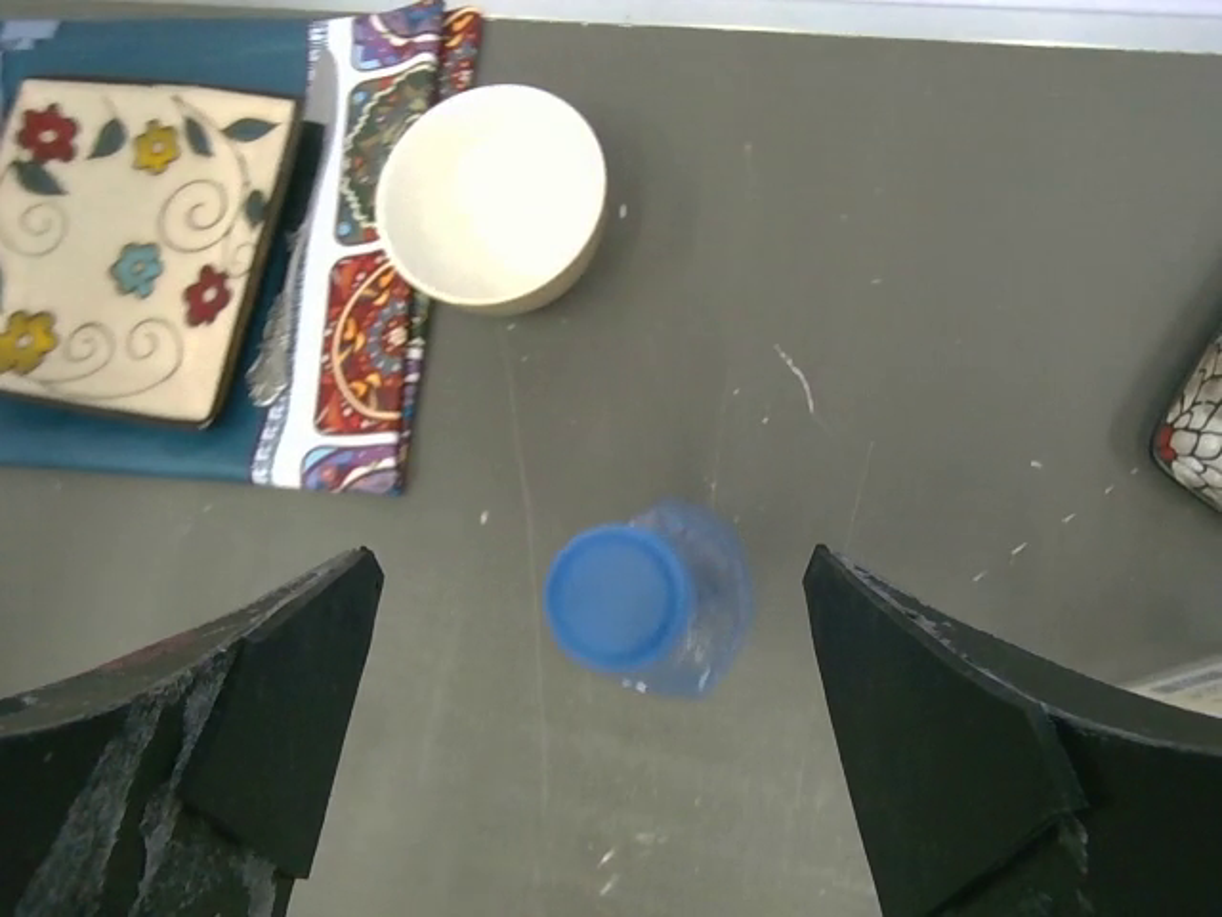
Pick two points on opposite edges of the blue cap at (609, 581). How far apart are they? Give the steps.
Physical size ≈ 3.1 cm
Edge pixels: (586, 534), (650, 662)
Size in pixels = √((650 − 586)² + (662 − 534)²) = 143 px
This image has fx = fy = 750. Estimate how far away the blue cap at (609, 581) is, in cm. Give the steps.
Distance from the camera = focal length × physical size / size in pixels = 750 × 3.1 / 143 = 16.3 cm
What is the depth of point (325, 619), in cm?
12.1
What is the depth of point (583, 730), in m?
0.373
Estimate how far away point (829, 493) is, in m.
0.373
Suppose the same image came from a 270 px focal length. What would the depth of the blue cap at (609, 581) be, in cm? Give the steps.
Distance from the camera = focal length × physical size / size in pixels = 270 × 3.1 / 143 = 5.9 cm
